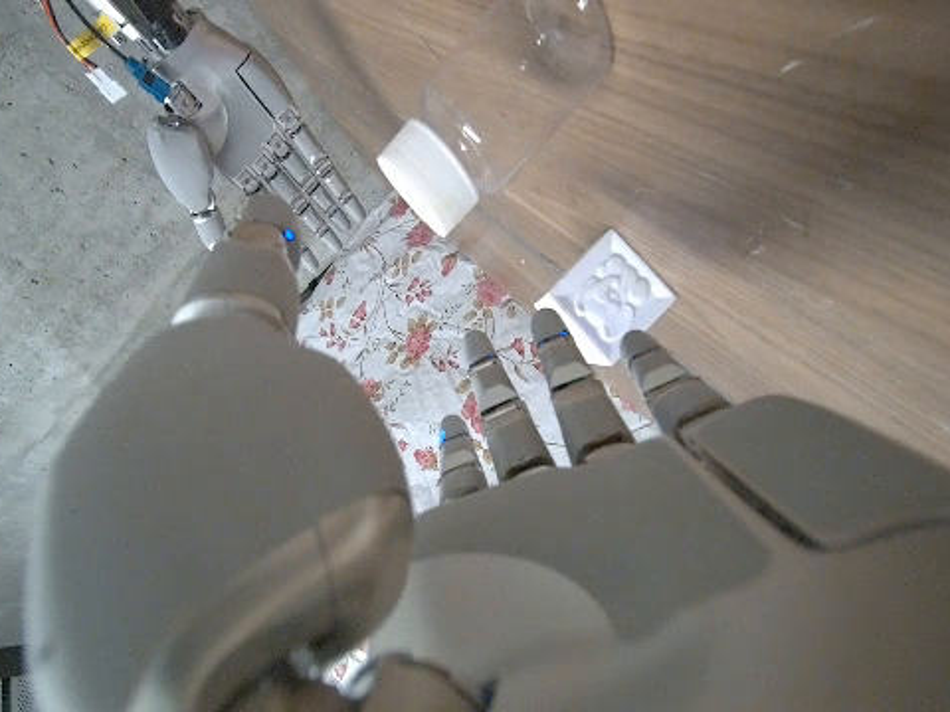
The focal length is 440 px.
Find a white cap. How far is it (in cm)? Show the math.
Location: (426, 171)
Endpoints: (406, 199), (452, 153)
Apparent span = sqrt((452 - 406)^2 + (199 - 153)^2) = 65 px
True span ≈ 2.2 cm
Distance from the camera = focal length * true span / apparent span = 440 * 2.2 / 65 = 14.9 cm
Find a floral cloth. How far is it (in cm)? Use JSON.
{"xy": [402, 295], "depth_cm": 84.1}
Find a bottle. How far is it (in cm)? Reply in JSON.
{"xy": [527, 66], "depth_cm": 14.9}
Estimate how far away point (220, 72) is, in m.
0.35
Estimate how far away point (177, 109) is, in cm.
34.5
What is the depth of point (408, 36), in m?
0.29
